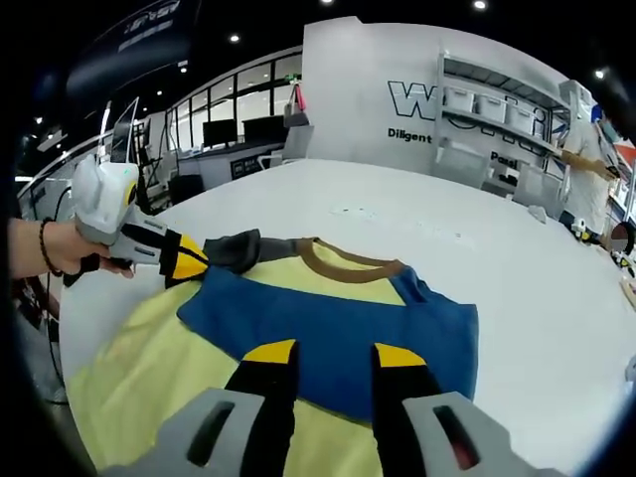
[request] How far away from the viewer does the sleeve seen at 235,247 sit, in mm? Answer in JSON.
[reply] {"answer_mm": 242}
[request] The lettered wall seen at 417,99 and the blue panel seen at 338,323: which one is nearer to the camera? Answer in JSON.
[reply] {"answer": "blue panel"}
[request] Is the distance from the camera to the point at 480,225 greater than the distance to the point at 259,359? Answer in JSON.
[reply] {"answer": true}
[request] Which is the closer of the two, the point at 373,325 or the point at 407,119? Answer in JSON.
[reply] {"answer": "point at 373,325"}
